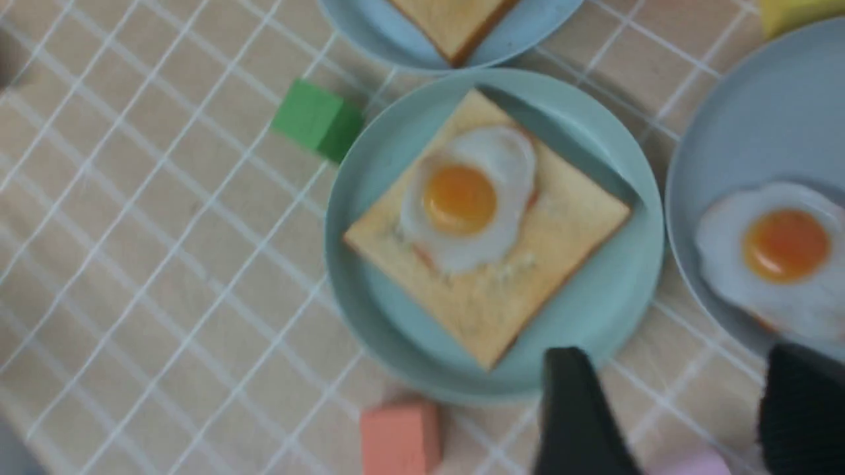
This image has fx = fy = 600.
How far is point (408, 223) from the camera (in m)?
0.34
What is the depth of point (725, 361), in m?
0.31
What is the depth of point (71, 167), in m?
0.42
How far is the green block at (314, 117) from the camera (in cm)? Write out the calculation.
Physical size ≈ 4.7 cm
Opposite edges: (283, 101), (354, 139)
Apparent size = √((354 - 283)² + (139 - 101)²) = 81 px
Distance = focal length × physical size / apparent size = 600 × 4.7 / 81 = 34.8 cm
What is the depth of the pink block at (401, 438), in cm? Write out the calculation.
Physical size ≈ 4.2 cm
Opposite edges: (361, 442), (438, 436)
Apparent size = √((438 - 361)² + (442 - 436)²) = 77 px
Distance = focal length × physical size / apparent size = 600 × 4.2 / 77 = 32.7 cm
